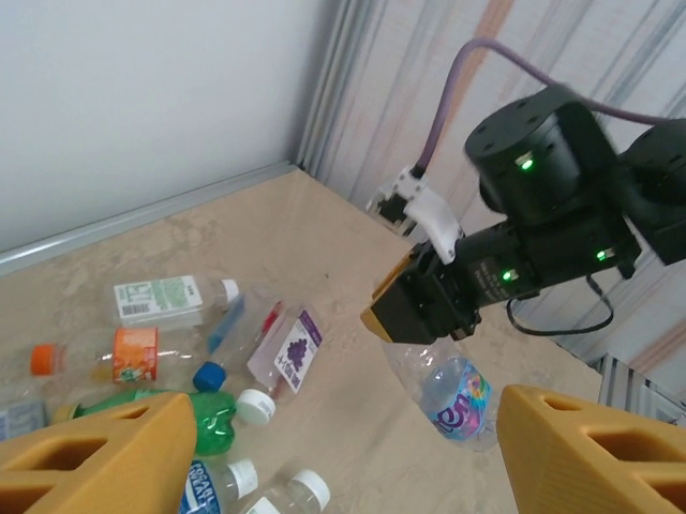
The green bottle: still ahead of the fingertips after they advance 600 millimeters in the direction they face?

No

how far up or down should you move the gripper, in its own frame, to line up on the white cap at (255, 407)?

Down 255 millimeters

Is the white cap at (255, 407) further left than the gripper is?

Yes

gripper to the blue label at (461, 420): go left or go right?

Right

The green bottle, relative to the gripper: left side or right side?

Left

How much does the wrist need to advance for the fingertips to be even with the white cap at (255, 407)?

243 millimeters

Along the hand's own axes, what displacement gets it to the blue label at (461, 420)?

Right 107 millimeters, down 224 millimeters, forward 200 millimeters

